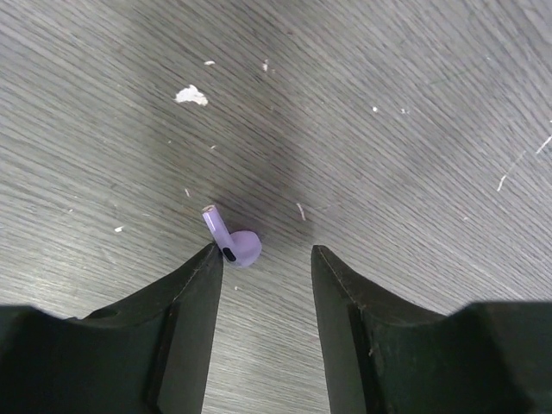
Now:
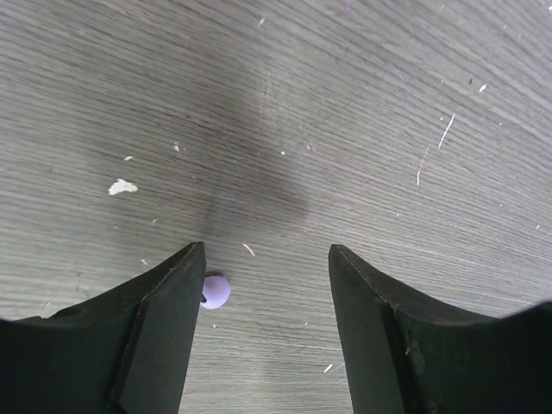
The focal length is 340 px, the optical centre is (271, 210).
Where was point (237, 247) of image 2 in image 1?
[289, 205]
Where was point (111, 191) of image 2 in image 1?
[178, 98]
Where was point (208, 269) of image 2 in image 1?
[251, 221]
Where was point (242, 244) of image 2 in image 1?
[296, 203]
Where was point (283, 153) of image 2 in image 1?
[375, 109]
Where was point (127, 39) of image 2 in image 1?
out of view
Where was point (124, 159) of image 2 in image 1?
[204, 63]
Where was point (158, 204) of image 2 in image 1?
[223, 129]
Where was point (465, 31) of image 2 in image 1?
out of view
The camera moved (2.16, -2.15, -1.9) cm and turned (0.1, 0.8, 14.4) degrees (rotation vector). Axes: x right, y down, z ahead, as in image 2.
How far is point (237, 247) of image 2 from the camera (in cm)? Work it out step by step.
Same point in image 1: (289, 205)
Lens distortion: small
With the camera's turn undone = (289, 205) rotated by (-0.1, -0.8, -14.4) degrees = (283, 202)
Shift in x = 283 - 237 = 46 px
Pixels from centre = 283 - 271 = 12 px
Depth = (focal length * move right - pixels from centre * move ahead) / shift = (340 * 2.16 - 12 * (-1.9)) / 46 = (734.4 - (-22.8)) / 46 = 757.2 / 46 = 16.5 cm
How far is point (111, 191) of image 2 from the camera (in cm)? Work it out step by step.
Same point in image 1: (178, 98)
Lens distortion: small
With the camera's turn undone = (178, 98) rotated by (-0.1, -0.8, -14.4) degrees = (148, 125)
Shift in y = 125 - 191 = -66 px
Pixels from centre = 125 - 210 = -85 px
Depth = (focal length * move down - pixels from centre * move ahead) / shift = (340 * (-2.15) - (-85) * (-1.9)) / (-66) = (-731 - 161.5) / (-66) = -892.5 / (-66) = 13.5 cm
